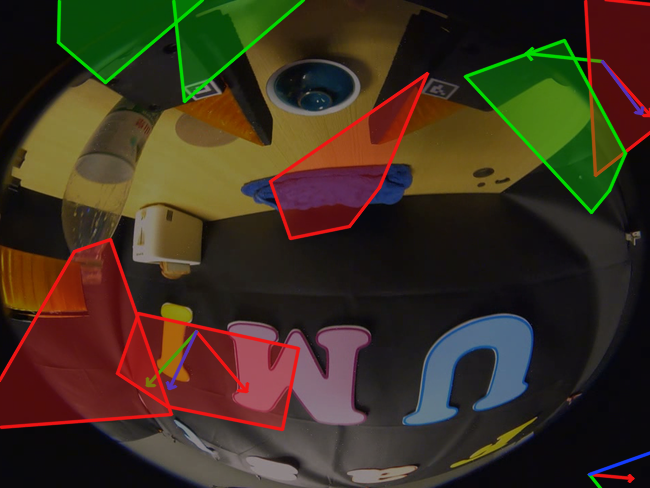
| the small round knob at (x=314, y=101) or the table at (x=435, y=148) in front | small round knob |
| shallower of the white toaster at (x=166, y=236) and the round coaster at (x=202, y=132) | round coaster |
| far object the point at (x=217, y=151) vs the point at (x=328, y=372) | point at (x=328, y=372) |
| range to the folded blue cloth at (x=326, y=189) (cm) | 47.5 |
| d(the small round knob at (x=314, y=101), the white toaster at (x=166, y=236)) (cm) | 53.6 |
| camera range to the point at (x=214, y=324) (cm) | 50.4 |
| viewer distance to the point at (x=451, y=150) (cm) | 31.9 |
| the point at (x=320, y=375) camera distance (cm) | 40.9 |
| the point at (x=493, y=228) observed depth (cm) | 43.4 |
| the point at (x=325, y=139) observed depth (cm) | 31.1 |
